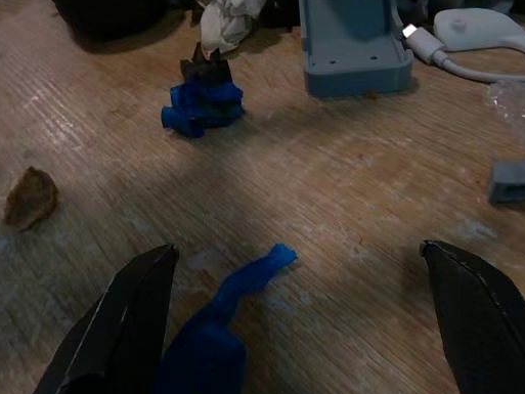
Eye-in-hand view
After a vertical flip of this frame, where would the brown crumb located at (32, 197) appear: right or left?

left

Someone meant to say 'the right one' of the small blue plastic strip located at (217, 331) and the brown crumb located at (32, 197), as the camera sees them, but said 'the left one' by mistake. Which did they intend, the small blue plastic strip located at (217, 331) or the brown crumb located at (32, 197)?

the small blue plastic strip

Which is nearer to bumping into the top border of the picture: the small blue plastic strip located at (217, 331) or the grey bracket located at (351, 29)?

the grey bracket

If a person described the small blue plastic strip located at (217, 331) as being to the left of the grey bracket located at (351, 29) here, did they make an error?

no

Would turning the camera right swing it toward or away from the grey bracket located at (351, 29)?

toward

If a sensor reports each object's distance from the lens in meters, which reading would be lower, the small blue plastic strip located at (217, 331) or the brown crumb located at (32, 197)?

the small blue plastic strip

